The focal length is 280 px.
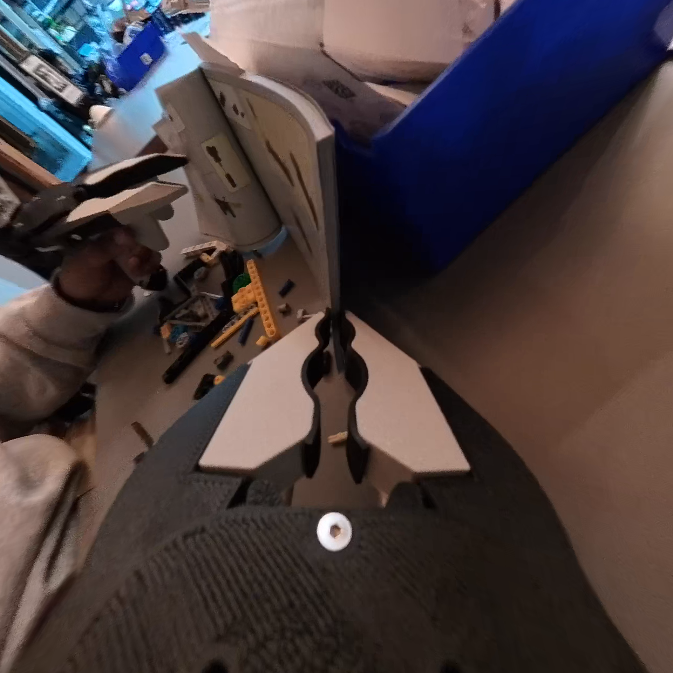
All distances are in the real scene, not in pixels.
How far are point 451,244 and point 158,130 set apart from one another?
10.74 inches

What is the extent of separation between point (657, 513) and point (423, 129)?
0.527 feet

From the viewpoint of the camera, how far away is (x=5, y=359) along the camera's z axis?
31.5 cm

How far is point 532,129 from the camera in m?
0.14

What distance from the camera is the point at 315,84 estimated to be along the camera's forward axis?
0.351 feet

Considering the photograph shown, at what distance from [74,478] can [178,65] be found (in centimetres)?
133.5

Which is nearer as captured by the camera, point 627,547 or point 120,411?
point 627,547

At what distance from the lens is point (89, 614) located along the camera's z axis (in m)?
0.04

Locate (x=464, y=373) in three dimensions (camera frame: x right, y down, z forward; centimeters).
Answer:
(6.8, 1.9, 15.0)

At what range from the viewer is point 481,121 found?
4.62 inches

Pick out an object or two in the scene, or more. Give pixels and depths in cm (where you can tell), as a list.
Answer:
- blue bin (473,153): 12.7 cm
- booklet (284,164)
- small tan pin (338,437): 16.2 cm

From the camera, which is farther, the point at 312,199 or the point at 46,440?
the point at 46,440

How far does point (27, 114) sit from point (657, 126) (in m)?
6.86

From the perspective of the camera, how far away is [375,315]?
0.19 m

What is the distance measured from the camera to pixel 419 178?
0.12 metres

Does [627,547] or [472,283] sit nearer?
[627,547]

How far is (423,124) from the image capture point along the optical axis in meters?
0.10

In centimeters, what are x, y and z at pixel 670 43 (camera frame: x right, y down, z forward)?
(19.3, -16.9, 16.3)
